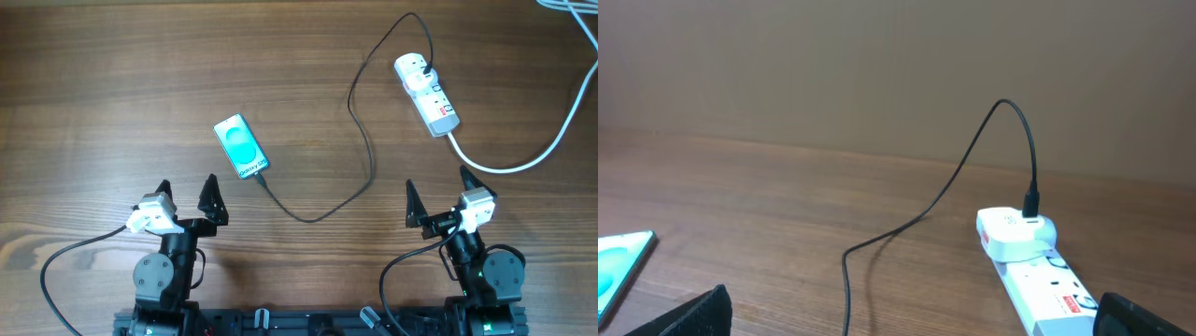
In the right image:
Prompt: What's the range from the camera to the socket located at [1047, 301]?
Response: around 31.3 centimeters

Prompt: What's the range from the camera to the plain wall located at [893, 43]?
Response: around 59.2 centimeters

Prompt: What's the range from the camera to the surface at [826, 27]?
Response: around 61.3 centimeters

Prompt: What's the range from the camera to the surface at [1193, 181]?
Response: around 53.9 centimeters

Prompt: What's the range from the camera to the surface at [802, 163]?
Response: around 64.5 centimeters

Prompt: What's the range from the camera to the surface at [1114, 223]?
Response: around 45.9 centimeters

